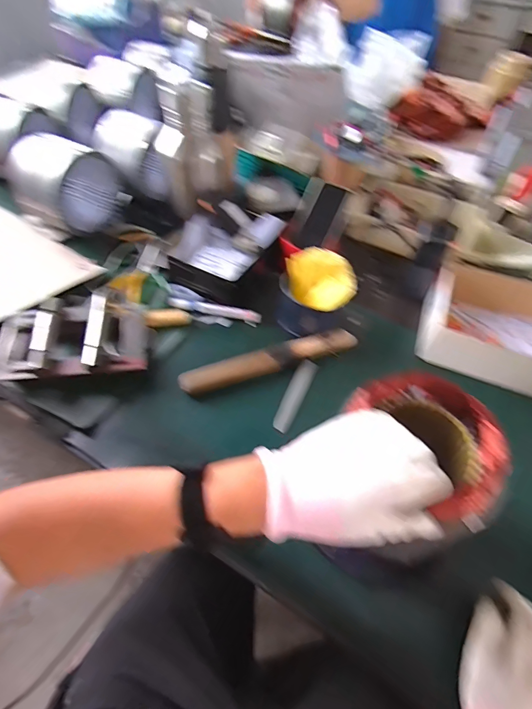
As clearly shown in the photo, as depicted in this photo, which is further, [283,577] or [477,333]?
[477,333]

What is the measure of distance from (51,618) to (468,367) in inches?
49.50

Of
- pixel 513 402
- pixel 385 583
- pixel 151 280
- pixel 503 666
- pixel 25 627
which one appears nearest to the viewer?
pixel 503 666

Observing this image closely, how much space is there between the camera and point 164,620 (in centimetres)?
51.4

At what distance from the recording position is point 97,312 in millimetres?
582

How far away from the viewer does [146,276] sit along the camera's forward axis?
2.296 ft

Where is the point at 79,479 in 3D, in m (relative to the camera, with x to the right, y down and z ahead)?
(-0.153, 0.102, 0.318)

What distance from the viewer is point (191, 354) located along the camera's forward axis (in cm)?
62.8

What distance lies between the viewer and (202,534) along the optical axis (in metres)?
0.304

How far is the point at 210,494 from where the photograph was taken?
29.3 centimetres

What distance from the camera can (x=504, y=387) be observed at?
0.595 m

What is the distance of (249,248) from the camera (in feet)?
2.353

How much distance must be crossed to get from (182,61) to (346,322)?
0.964 metres

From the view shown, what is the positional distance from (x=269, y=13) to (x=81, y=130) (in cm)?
104.3

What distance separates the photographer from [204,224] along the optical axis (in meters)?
0.733

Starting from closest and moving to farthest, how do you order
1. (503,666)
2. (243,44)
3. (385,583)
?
(503,666) → (385,583) → (243,44)

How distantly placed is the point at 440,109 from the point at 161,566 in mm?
1377

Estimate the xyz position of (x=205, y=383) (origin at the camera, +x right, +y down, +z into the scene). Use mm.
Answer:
(-88, 43, 564)

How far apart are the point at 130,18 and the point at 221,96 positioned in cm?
74.1

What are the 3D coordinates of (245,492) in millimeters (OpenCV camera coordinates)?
(-16, 109, 306)

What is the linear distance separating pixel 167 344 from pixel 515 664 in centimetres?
55.2

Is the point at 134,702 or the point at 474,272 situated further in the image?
the point at 474,272

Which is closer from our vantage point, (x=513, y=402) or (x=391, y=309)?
(x=513, y=402)
